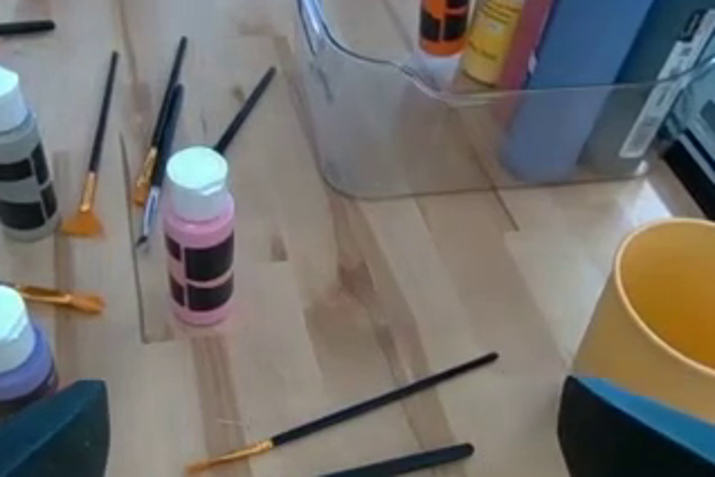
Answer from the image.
Seen from the camera, in which direction would pushing the purple bottle at pixel (5, 356) sideways never bring it nearer to the cup: right or left?

left

Switching this landscape shot to portrait by rotating it 90 degrees to the left, is the pink bottle at pixel (201, 199) below or above the cup?

below

Taking error as where the robot ended minus where it should be, in image x increasing rightward: if it should be at the pink bottle at pixel (201, 199) but ended at the purple bottle at pixel (5, 356), is the error positive or negative?

negative

